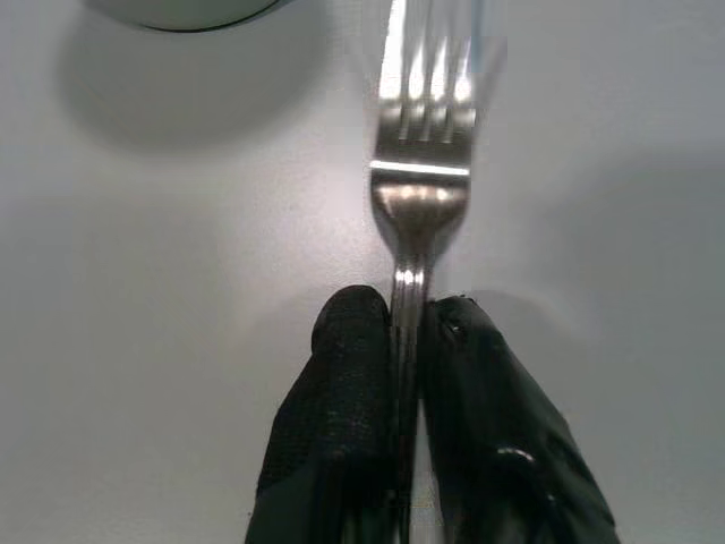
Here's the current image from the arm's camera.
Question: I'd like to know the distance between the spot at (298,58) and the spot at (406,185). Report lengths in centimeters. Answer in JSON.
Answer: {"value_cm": 5.2}

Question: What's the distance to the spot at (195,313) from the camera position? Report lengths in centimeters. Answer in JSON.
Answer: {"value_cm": 11.0}

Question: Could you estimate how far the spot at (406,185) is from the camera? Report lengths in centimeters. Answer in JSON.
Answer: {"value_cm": 11.0}

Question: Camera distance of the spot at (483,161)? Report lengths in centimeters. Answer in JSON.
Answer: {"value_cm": 11.2}

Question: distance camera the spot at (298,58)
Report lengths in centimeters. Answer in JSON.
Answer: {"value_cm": 12.9}

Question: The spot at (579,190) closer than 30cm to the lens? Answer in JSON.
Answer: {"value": true}

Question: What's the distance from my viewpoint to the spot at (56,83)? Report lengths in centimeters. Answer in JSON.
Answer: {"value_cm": 13.1}

